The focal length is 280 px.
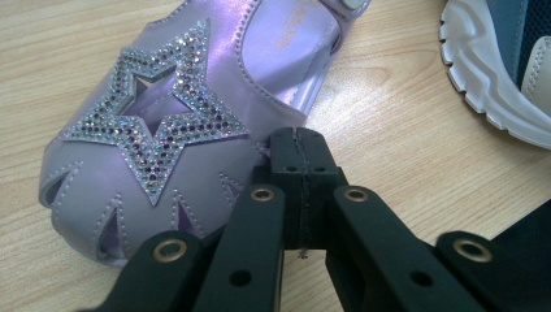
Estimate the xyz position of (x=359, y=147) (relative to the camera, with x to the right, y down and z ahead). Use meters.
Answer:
(0.042, -0.004, 0.137)

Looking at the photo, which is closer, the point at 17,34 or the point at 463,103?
the point at 17,34

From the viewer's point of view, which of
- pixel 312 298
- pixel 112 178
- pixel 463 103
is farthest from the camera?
pixel 463 103

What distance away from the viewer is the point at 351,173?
0.132m

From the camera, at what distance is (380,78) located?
15.5 centimetres

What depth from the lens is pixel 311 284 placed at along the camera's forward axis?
0.369 feet

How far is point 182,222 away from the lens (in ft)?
0.264

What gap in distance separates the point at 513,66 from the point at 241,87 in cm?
13.4

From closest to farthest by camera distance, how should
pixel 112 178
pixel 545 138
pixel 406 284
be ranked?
pixel 406 284
pixel 112 178
pixel 545 138

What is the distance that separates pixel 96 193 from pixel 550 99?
189 mm

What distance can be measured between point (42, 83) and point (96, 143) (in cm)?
6.3

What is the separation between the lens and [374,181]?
13.3cm

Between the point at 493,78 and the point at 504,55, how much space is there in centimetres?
1.2

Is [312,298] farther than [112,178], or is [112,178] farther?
[312,298]

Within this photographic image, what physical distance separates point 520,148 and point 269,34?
153 millimetres

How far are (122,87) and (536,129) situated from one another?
181mm

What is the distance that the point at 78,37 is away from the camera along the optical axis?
0.131 m

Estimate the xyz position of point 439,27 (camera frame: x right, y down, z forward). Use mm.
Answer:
(106, -81, 177)

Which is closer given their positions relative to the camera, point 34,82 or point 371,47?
point 34,82

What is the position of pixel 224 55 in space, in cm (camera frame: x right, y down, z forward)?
(-1.8, -3.6, 10.0)

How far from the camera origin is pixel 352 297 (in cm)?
6.9

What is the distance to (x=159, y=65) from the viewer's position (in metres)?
0.090

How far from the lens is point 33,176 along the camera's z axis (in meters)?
0.108
